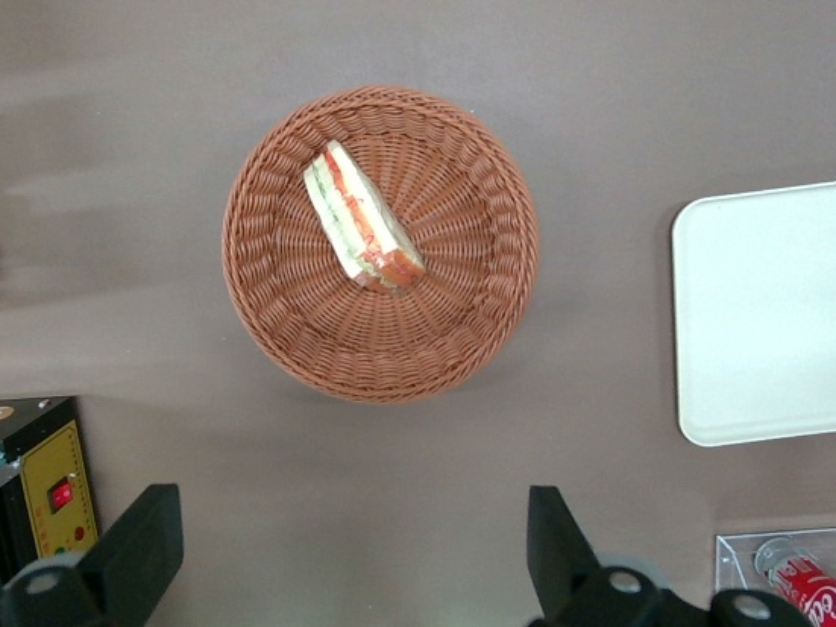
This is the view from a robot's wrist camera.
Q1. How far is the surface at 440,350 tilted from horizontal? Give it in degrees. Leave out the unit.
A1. 44

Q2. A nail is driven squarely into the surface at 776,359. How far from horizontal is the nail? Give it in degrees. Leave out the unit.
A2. 90

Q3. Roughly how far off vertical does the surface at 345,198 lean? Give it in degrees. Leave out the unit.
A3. 45

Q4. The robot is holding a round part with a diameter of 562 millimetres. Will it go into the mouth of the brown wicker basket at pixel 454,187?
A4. nope

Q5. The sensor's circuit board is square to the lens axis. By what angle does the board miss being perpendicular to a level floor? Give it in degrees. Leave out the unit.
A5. 78

